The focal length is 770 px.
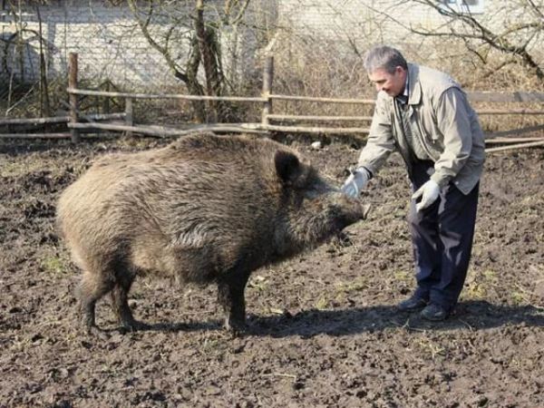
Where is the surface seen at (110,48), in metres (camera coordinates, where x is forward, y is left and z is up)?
(18.67, 3.94, 3.78)

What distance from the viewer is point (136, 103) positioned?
565 inches

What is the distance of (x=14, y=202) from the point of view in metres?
8.60

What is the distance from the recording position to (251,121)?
44.4 feet

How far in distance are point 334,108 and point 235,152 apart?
8239 mm

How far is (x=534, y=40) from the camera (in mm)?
14125

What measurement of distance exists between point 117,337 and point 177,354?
1.69 feet

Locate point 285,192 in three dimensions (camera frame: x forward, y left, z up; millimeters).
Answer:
(5168, -89, 76)

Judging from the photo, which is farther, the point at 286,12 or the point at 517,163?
the point at 286,12

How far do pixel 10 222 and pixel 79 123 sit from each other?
16.0 feet

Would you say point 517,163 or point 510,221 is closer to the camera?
point 510,221

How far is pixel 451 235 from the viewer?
5242mm

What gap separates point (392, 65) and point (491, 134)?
25.4 ft

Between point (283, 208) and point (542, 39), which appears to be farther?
point (542, 39)

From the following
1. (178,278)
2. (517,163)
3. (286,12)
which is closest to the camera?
(178,278)

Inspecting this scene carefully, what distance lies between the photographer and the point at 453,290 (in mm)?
5391

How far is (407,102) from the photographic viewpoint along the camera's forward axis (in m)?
5.03

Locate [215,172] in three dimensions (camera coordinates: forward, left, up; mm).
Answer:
(5086, 375, 207)

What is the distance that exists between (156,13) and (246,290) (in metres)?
8.71

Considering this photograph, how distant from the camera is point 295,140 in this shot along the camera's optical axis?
41.6 feet

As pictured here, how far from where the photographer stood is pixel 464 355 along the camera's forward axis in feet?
16.3

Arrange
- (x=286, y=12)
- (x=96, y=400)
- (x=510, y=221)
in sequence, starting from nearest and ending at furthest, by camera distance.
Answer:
(x=96, y=400)
(x=510, y=221)
(x=286, y=12)

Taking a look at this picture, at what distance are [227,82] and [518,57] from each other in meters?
5.09
